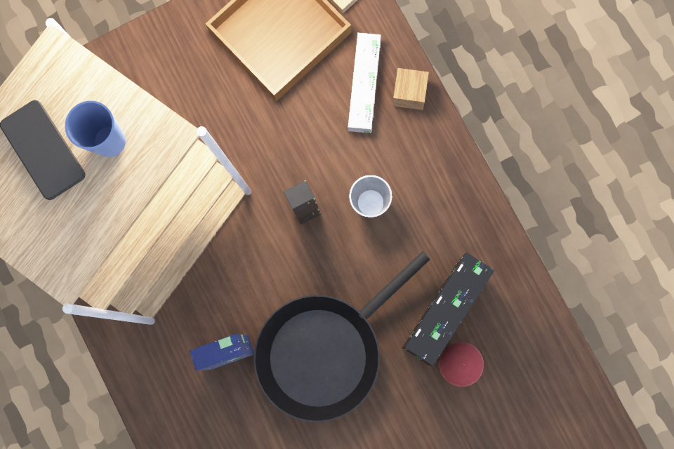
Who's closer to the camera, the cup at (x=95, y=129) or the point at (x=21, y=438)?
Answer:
cup at (x=95, y=129)
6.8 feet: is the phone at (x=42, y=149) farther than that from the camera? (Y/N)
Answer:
N
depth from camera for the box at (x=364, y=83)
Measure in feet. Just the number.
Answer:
6.2
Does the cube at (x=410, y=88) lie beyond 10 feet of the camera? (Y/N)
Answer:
N
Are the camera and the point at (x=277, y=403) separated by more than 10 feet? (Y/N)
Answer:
N
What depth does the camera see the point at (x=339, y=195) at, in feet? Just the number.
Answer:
6.2
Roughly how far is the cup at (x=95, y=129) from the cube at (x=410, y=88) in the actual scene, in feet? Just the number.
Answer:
2.3
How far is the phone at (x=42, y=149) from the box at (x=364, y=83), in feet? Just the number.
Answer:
2.4
